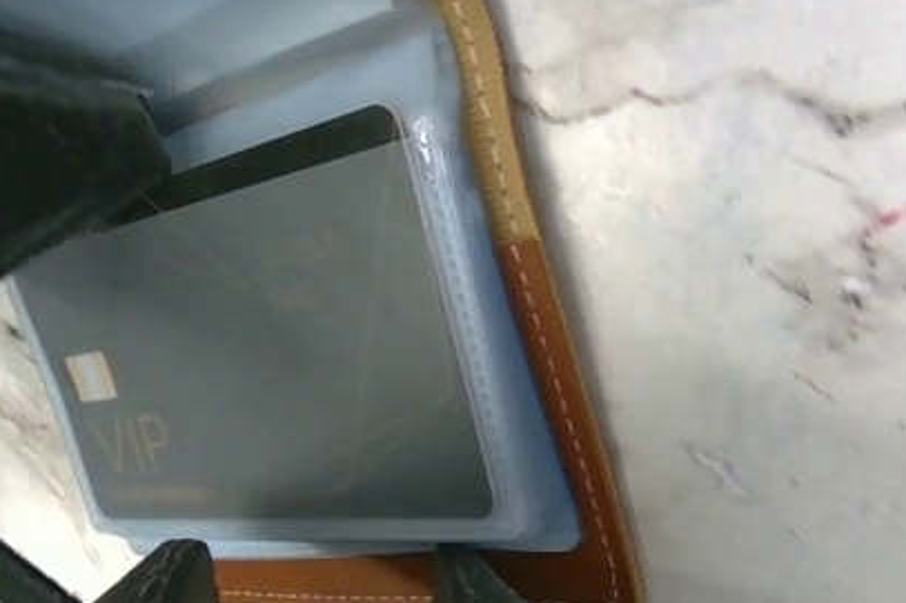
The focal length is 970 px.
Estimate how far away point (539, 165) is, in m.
0.12
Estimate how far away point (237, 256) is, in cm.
13.8
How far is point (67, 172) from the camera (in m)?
0.13
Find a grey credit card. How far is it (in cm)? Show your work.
Position in the image: (241, 314)
Opposite edges: (198, 166), (292, 519)
Size in pixels = sqrt((292 - 198)^2 + (519 - 166)^2) = 365 px
Physical size: about 5.5 cm
Depth = focal length * physical size / size in pixels = 970 * 5.5 / 365 = 14.6 cm
